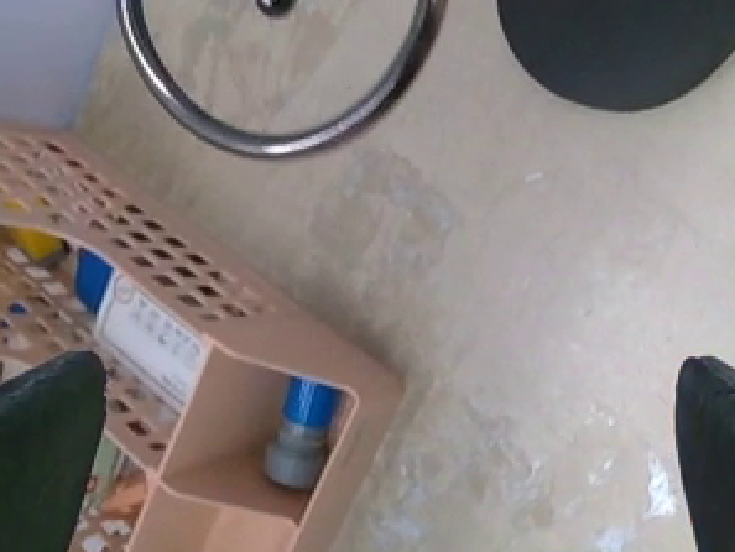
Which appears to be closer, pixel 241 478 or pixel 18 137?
pixel 241 478

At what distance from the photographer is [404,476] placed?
52.4cm

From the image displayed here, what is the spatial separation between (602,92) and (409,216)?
5.12 inches

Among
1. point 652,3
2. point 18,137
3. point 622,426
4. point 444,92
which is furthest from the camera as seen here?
point 18,137

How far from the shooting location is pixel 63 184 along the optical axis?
0.59m

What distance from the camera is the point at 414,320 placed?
0.52m

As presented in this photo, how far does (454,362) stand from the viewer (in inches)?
19.82

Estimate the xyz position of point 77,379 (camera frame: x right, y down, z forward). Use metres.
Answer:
(-0.041, 0.015, 0.142)

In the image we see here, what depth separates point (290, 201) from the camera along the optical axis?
562 mm

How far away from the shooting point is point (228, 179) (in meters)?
0.59

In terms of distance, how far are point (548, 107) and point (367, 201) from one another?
117mm

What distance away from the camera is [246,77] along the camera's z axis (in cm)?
57.8

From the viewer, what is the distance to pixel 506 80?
47.8 cm

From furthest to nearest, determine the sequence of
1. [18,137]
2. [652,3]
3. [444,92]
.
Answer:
[18,137], [444,92], [652,3]

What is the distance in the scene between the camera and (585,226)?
45.7cm

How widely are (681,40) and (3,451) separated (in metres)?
0.36

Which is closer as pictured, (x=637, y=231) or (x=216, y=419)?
(x=637, y=231)

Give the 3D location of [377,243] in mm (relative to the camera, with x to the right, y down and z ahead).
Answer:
(6, -18, 528)

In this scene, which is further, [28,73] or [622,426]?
[28,73]

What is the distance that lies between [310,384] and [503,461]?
0.360 ft

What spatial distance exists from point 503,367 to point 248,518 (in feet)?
0.57

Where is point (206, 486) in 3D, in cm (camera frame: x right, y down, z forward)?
(-8.1, 10.7, 50.9)

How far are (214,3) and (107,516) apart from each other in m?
0.31
